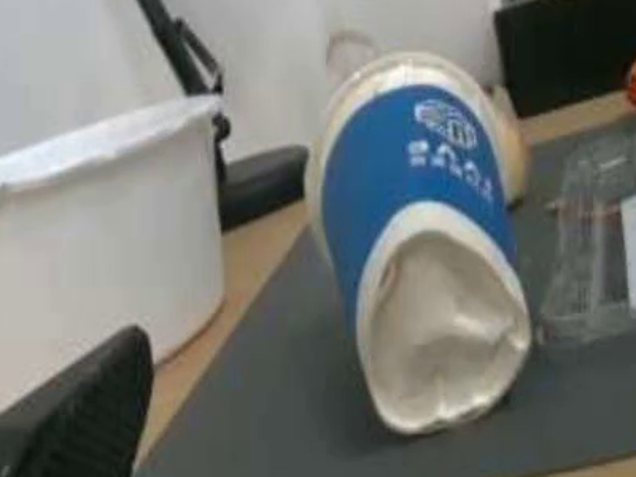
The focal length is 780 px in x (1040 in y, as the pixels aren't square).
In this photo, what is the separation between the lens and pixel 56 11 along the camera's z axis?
92.6 cm

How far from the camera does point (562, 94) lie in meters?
0.693

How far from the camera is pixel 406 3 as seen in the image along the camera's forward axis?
2.579 ft

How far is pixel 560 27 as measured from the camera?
67.9cm

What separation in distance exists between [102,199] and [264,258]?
0.614 feet

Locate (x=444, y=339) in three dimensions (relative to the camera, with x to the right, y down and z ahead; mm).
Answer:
(43, 25, 255)

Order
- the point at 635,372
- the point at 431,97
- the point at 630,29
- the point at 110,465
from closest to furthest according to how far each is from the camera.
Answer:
1. the point at 110,465
2. the point at 635,372
3. the point at 431,97
4. the point at 630,29

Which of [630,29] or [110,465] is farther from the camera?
[630,29]

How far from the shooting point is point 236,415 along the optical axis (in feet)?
1.100

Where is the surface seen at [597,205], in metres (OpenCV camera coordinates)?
(0.150, -0.013, 0.400)

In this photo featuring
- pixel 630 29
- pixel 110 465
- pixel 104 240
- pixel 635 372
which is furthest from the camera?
pixel 630 29

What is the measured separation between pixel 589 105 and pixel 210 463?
0.489m

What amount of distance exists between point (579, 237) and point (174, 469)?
8.11 inches

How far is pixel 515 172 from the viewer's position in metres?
0.453

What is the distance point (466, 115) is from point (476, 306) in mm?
84

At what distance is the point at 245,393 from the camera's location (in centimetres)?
35.3

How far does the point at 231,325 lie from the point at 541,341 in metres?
0.207

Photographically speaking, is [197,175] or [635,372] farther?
[197,175]

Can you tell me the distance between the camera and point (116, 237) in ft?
1.280

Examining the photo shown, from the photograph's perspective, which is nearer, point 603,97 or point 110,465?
point 110,465

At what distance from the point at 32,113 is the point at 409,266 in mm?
806

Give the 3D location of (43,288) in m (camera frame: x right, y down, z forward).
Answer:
(-0.126, 0.018, 0.379)

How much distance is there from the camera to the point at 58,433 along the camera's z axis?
97 mm
